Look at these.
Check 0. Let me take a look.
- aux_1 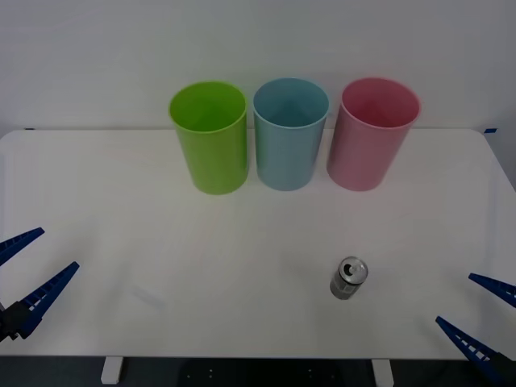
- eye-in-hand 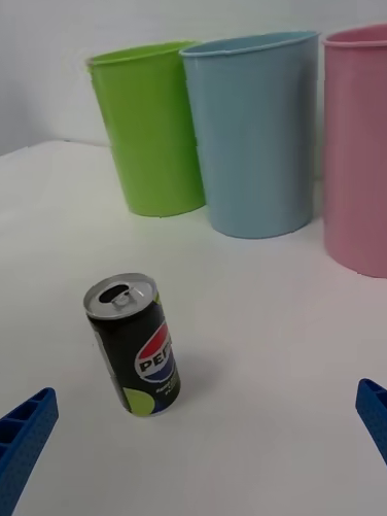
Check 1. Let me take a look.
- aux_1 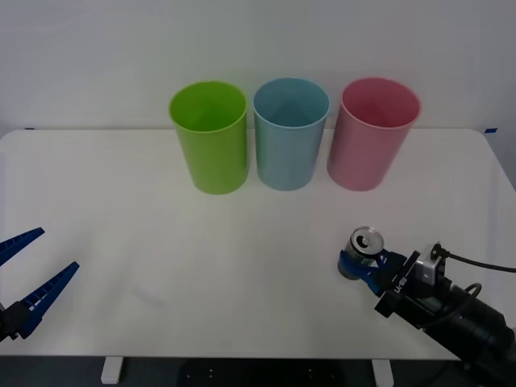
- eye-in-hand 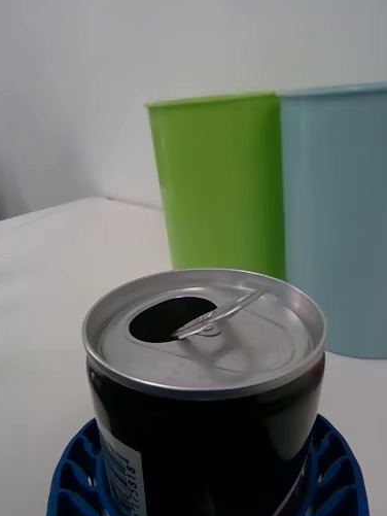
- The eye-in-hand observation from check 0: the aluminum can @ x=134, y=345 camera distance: 28 centimetres.
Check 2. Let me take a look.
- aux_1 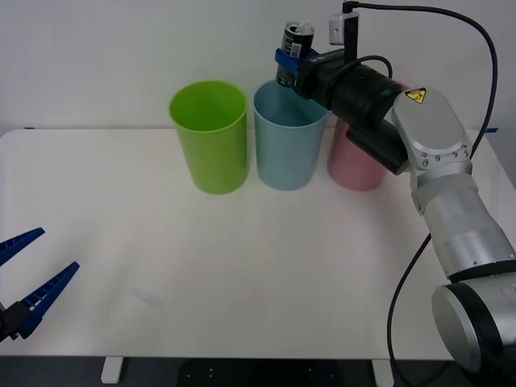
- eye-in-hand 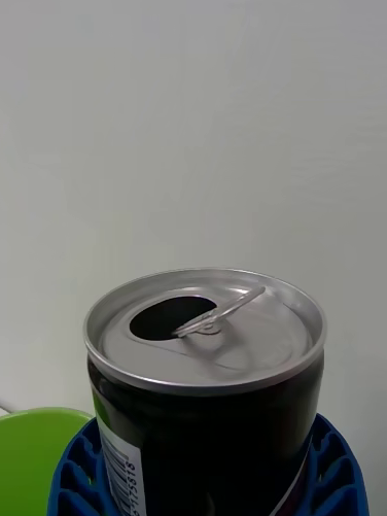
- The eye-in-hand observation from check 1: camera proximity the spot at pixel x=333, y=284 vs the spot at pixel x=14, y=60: The spot at pixel x=333, y=284.
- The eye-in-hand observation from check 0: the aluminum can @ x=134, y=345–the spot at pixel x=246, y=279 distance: 21 centimetres.
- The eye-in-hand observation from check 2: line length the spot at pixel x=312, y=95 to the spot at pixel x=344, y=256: 9 centimetres.
